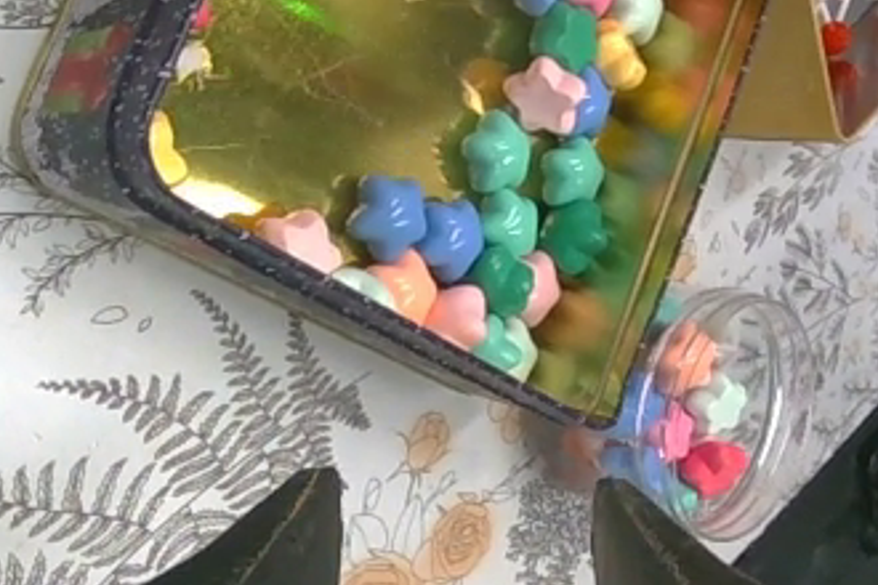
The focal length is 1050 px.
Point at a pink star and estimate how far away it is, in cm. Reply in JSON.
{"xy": [544, 94], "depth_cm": 30.4}
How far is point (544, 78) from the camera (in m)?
0.302
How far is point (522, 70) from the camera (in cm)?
31.9
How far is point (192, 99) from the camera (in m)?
0.244
